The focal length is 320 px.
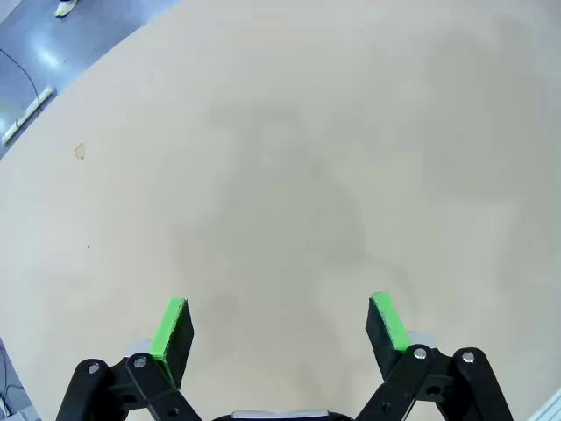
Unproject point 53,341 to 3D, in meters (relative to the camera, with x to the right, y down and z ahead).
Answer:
(-0.250, 0.139, 0.270)

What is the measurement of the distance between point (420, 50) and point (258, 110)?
0.170m

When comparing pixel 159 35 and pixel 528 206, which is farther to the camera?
pixel 159 35

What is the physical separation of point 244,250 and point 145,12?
5.679 feet

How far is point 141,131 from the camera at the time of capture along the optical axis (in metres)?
0.282

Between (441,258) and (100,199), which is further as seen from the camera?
(100,199)

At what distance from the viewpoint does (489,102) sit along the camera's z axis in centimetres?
24.6

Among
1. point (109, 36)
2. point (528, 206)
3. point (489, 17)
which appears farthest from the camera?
point (109, 36)

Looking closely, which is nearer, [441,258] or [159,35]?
[441,258]

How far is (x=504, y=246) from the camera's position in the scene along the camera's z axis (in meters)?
0.230

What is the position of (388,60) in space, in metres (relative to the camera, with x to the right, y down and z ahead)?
(0.102, -0.146, 0.262)

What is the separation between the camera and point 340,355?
0.781 ft

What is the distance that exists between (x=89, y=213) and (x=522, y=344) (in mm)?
438

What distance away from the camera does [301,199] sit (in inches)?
10.09

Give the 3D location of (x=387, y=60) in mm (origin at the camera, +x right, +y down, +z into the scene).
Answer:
(101, -145, 262)

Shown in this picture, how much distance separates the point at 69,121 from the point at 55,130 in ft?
0.080

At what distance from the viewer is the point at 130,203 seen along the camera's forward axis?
0.901ft

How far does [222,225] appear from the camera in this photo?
262 millimetres

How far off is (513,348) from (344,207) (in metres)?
0.210

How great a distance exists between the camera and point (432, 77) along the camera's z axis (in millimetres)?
255

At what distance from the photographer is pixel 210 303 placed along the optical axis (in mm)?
255

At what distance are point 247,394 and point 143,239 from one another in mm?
164

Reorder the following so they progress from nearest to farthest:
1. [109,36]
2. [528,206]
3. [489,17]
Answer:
[528,206], [489,17], [109,36]
